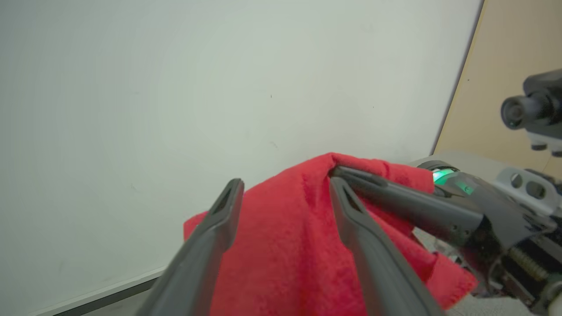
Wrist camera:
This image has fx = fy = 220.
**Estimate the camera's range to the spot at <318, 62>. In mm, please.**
approx. 748 mm

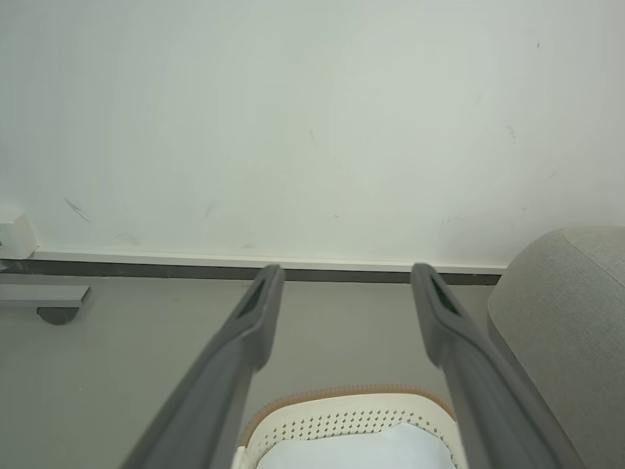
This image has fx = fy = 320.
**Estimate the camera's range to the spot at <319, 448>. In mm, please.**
approx. 449 mm

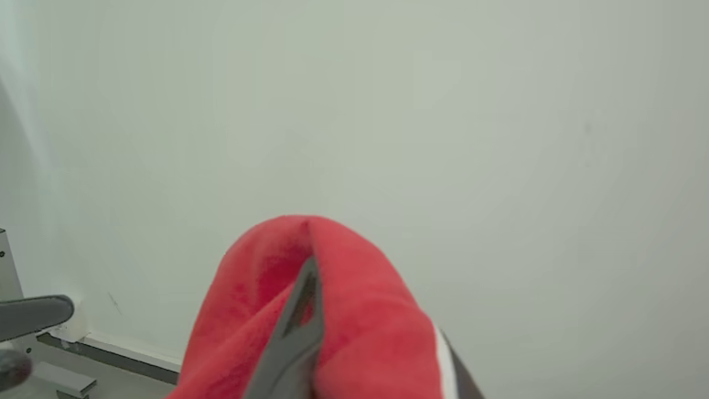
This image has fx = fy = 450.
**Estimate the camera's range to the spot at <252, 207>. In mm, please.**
approx. 766 mm

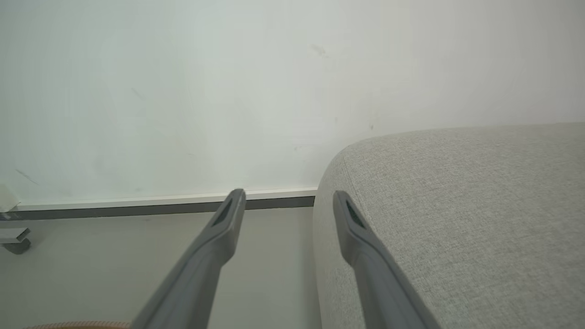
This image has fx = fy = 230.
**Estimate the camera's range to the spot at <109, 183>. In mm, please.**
approx. 666 mm

